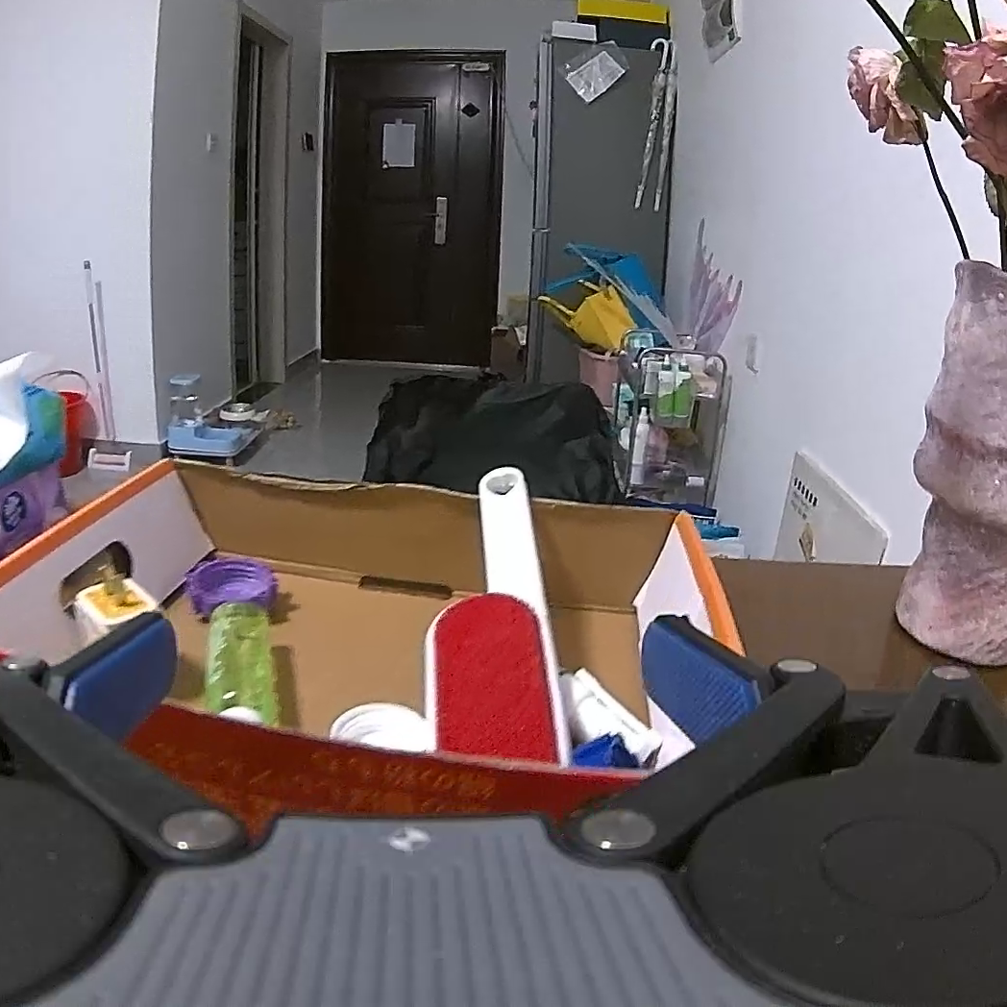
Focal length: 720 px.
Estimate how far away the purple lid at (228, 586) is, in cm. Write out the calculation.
Real span: about 5.2 cm
Edges: (187, 591), (276, 581)
Span in the image = sqrt((276 - 187)^2 + (591 - 581)^2) = 90 px
Depth = focal length * real span / span in the image = 720 * 5.2 / 90 = 41.6 cm
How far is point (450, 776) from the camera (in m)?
0.205
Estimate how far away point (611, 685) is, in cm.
35.0
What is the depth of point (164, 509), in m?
0.430
